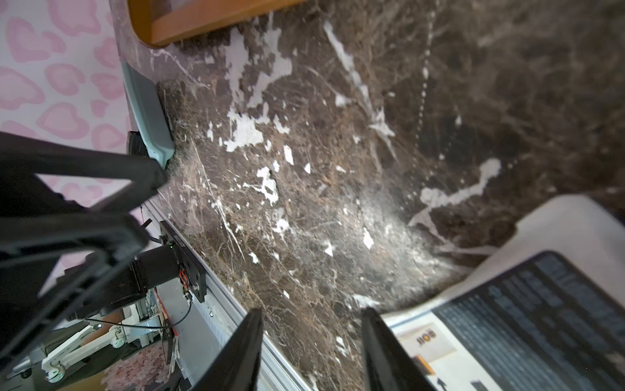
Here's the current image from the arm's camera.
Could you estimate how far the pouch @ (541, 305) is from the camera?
Roughly 87 millimetres

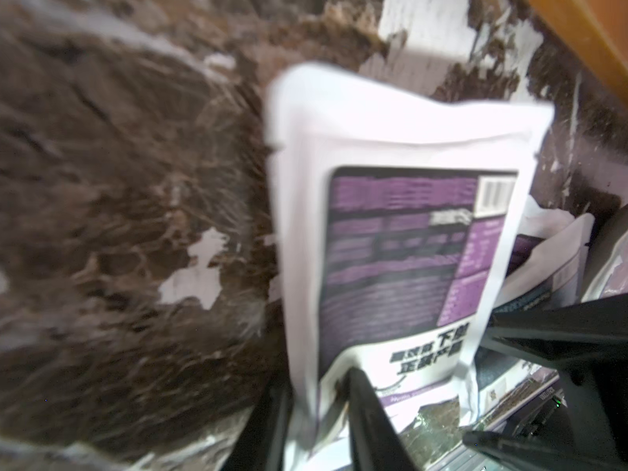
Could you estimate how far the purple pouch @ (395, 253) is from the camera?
Roughly 81 millimetres

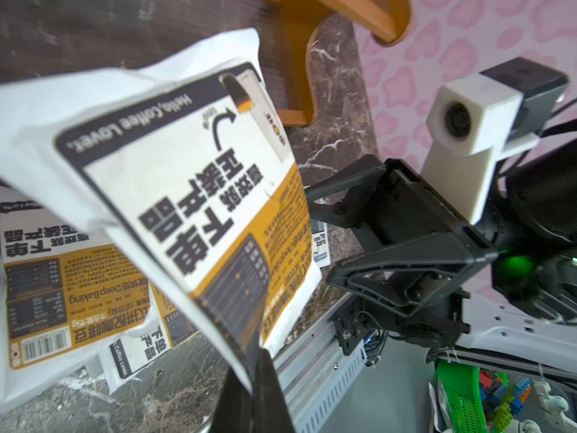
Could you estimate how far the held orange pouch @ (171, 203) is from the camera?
Roughly 65 millimetres

